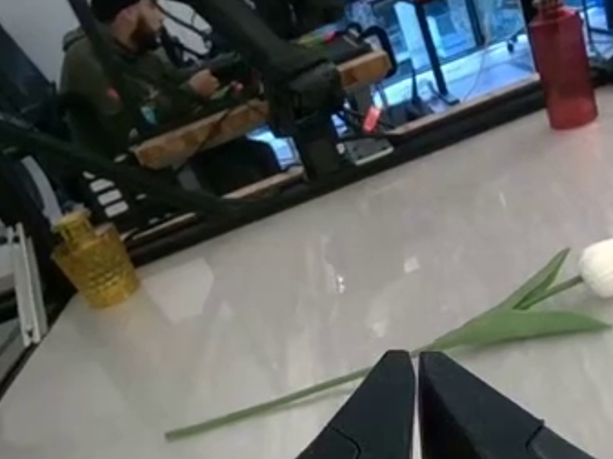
(1) After mirroring the image left-to-right, would the red vase located at (557, 28) sit to the left or right of the yellow vase located at (91, 259)?
Solution: left
(2) Seen from the reverse side of a transparent slide of this photo, which side of the red vase located at (557, 28) is the yellow vase located at (91, 259) on: left or right?
Solution: right
(3) Scrolling through this picture from its lower end, which of the yellow vase located at (91, 259) or the red vase located at (557, 28) do you come across first?
Solution: the yellow vase
